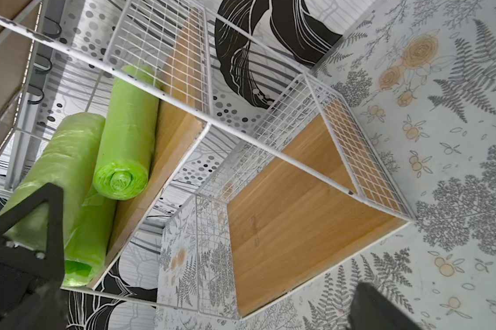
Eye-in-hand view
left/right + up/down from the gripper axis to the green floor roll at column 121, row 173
The gripper should go 7.2cm to the left and 5.1cm down.
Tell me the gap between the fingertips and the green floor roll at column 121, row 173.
Looks like 16.6cm.
